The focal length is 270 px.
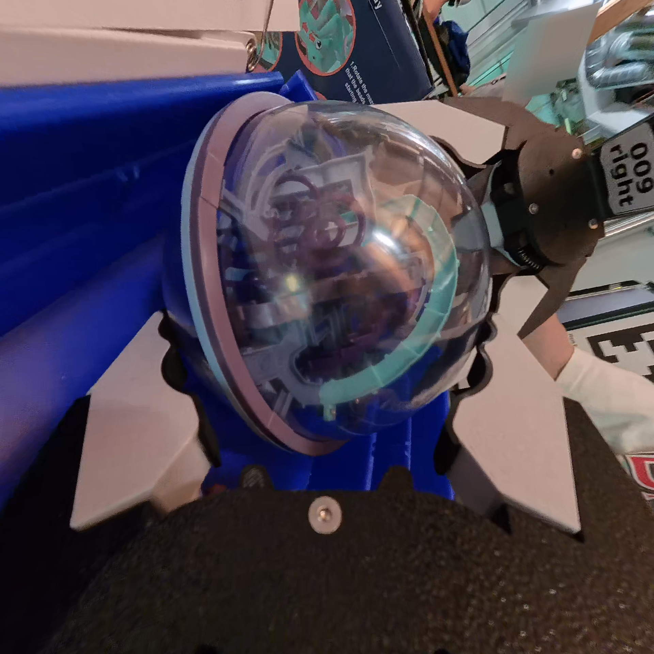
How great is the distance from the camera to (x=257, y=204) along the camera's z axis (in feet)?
0.279

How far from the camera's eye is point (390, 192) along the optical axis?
0.306 feet

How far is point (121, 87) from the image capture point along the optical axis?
7.1cm

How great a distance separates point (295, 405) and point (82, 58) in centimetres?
10.3

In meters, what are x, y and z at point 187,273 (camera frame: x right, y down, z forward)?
(-0.040, -0.015, 0.078)

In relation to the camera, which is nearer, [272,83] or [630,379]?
[272,83]

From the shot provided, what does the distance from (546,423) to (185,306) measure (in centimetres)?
11.2

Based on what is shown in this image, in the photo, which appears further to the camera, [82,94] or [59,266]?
[59,266]

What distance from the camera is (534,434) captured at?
69mm

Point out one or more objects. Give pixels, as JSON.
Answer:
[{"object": "lilac band", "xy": [212, 247]}]

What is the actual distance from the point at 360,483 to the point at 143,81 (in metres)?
0.212

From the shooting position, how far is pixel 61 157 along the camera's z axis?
0.218 feet

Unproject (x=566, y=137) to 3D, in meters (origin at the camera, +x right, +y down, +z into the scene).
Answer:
(0.135, -0.107, 0.154)

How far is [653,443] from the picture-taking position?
1.105ft

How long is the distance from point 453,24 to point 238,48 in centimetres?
340.6

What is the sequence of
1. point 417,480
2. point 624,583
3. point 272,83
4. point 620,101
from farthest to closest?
point 620,101 → point 417,480 → point 272,83 → point 624,583

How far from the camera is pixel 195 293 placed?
0.078 metres

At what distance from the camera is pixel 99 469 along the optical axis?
6.1 centimetres
